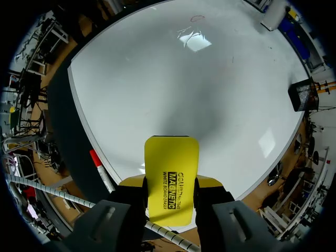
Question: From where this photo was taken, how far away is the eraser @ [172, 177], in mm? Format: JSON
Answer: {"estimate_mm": 87}

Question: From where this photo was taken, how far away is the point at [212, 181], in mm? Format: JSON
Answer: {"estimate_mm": 81}

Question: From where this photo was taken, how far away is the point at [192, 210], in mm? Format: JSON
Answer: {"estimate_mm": 86}

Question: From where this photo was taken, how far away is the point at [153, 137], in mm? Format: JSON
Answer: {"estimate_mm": 91}

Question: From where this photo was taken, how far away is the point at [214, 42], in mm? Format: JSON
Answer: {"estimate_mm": 175}

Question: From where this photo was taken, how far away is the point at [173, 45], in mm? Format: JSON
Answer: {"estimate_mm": 179}

